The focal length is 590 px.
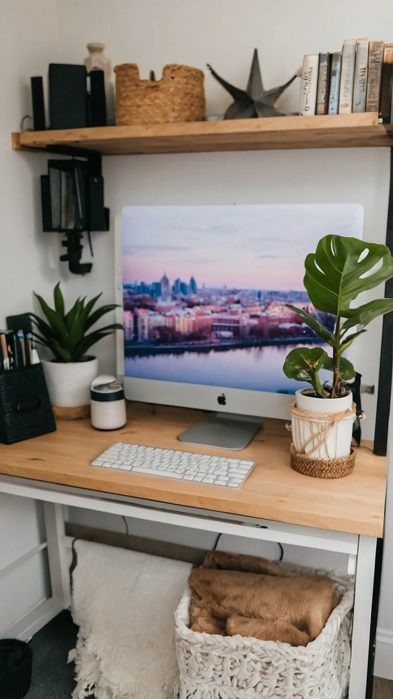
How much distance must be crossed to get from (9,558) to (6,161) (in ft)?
3.99

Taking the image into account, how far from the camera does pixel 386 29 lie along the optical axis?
57.2 inches

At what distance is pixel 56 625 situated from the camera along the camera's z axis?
1.96m

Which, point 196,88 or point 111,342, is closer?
point 196,88

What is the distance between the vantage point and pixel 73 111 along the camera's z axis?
163 centimetres

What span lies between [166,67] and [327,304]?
0.73m

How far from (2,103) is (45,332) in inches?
26.1

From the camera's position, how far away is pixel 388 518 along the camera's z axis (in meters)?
1.66

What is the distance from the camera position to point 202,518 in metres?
1.29

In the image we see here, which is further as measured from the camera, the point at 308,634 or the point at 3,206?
the point at 3,206

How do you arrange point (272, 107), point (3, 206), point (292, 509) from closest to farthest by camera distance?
point (292, 509), point (272, 107), point (3, 206)

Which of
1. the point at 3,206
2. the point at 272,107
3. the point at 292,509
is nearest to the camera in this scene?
the point at 292,509

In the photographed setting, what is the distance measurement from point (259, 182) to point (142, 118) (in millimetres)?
375

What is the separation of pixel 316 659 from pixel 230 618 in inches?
8.8

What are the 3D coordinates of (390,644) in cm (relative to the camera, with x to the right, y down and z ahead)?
(57, 87, 172)

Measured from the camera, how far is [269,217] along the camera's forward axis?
1448mm

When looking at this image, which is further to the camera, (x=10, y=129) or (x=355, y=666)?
(x=10, y=129)

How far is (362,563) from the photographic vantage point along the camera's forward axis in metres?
1.20

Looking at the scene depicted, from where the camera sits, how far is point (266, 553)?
1.82 meters

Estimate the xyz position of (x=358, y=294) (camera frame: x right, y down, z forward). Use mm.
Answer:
(363, -123, 1312)

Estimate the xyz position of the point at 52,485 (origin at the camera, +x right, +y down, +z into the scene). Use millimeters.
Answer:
(-343, 325, 1399)

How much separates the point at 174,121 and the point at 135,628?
4.66 ft

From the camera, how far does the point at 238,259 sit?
1.50 meters
